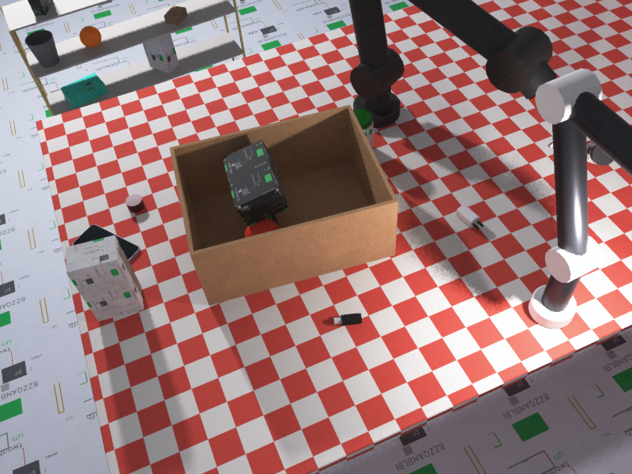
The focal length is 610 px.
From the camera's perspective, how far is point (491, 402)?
198.6 centimetres

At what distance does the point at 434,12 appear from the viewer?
121.3cm

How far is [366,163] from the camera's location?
4.273ft

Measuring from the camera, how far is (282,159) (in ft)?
4.597

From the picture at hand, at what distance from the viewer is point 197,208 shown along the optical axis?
1.406 meters

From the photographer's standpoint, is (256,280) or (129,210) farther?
(129,210)

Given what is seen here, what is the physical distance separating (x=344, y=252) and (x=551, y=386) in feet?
3.769

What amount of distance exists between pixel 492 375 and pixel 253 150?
0.646 meters

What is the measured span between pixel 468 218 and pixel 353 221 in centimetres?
29.3

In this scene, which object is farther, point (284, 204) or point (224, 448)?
point (284, 204)

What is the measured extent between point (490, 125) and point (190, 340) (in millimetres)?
893

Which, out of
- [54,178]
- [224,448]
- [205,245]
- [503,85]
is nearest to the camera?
[224,448]

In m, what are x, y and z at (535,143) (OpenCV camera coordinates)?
(0.527, -0.225, 1.471)

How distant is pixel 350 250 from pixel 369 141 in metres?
0.328

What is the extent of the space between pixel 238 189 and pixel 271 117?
43.1 centimetres

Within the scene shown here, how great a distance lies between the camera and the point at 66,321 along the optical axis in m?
2.288

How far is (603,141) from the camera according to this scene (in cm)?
85.1

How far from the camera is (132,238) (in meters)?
1.367

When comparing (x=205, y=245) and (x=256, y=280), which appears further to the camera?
(x=205, y=245)

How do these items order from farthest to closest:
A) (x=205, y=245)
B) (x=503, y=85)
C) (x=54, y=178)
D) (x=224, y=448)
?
(x=54, y=178)
(x=205, y=245)
(x=503, y=85)
(x=224, y=448)

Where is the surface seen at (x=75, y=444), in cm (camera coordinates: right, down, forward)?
(-78.1, 67.4, 199.0)

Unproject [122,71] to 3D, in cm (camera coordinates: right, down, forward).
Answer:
(-73.8, -63.0, 233.1)

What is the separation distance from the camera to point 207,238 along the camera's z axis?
4.426ft
